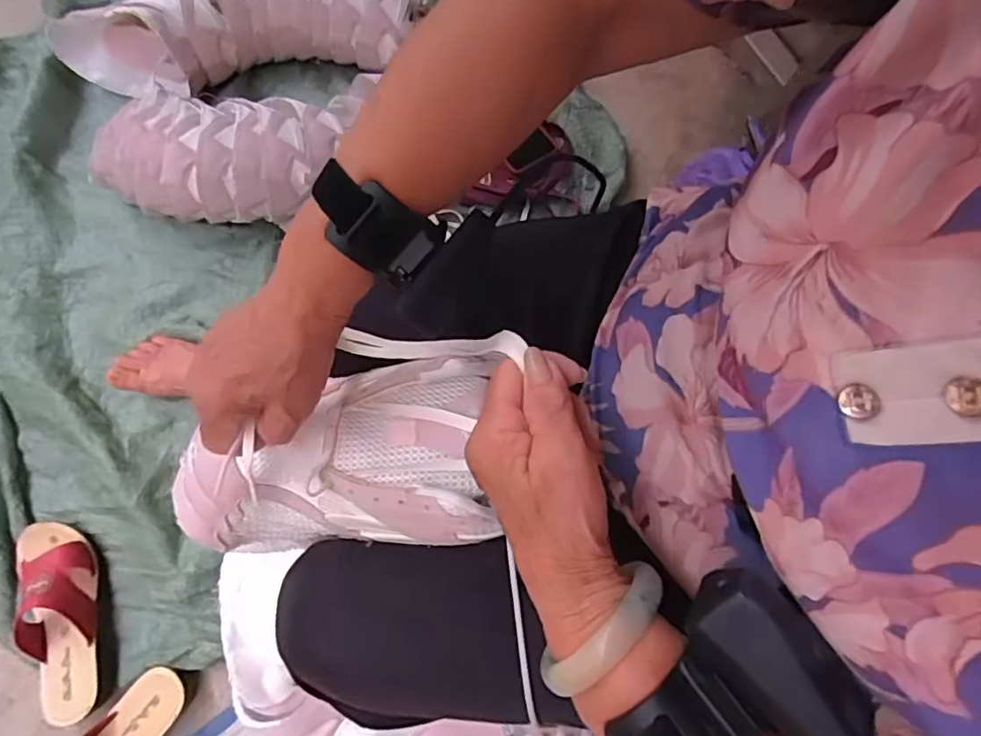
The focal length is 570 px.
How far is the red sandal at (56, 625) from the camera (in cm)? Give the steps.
Edges: (56, 522), (56, 728)
Physical size ≈ 24.3 cm
Size in the image = 728 − 522 = 206 px
Depth = focal length × physical size / size in the image = 570 × 24.3 / 206 = 67.2 cm
